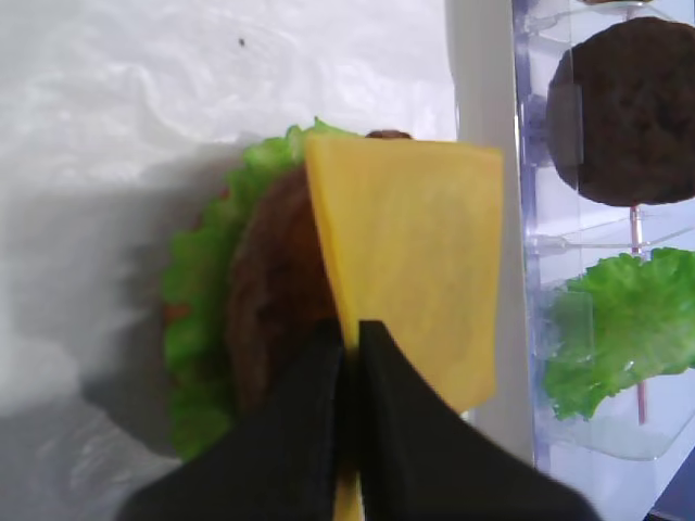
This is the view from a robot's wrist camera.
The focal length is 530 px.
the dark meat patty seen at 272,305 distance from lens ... 11.7 centimetres
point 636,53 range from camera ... 25.3 centimetres
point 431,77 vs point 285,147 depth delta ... 8.2 centimetres
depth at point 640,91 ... 25.3 centimetres
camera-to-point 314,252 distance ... 12.3 centimetres
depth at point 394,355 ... 9.8 centimetres
